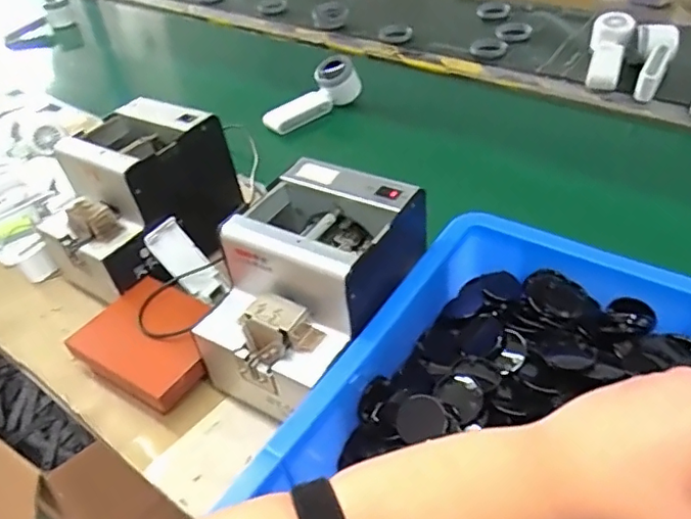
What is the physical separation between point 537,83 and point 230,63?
63.7 cm

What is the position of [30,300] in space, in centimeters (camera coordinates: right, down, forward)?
(-35.2, 4.6, 65.8)

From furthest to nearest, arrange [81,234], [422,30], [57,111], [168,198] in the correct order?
[422,30] → [57,111] → [168,198] → [81,234]

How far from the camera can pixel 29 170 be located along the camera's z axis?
763mm

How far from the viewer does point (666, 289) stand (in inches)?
18.93

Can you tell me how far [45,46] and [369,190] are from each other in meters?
1.214

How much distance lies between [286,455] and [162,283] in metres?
0.273

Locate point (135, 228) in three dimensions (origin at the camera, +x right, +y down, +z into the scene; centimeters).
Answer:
(-21.3, -3.2, 59.9)

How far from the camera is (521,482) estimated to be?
0.905 feet

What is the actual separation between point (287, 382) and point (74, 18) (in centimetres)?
122.7

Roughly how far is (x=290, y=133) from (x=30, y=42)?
811 mm

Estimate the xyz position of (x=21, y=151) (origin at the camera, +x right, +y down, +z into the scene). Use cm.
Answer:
(-46.9, -15.6, 85.6)

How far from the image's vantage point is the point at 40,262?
66.9 cm

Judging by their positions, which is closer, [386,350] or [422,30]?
[386,350]

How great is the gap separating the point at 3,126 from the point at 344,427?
29.28 inches

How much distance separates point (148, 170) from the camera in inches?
22.70

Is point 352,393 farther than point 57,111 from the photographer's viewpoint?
No

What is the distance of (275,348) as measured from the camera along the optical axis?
0.451m

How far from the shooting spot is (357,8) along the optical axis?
1.345 metres

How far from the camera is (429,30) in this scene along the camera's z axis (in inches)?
55.86

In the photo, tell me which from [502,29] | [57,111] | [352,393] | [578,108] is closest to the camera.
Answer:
[352,393]

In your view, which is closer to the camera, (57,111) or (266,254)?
(266,254)

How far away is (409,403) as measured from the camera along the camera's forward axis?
44.3cm
